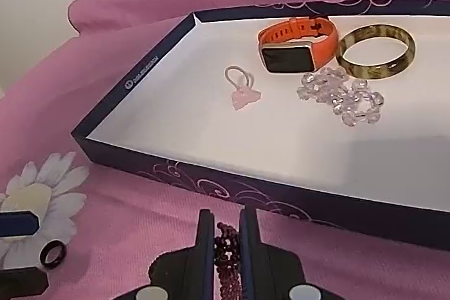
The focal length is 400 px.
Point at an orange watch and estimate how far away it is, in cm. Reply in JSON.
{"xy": [287, 51], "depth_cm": 29.0}
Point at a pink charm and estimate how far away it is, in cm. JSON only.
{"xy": [244, 94], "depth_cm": 30.2}
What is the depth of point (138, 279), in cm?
21.0
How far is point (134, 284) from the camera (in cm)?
20.8
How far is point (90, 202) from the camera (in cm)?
27.8
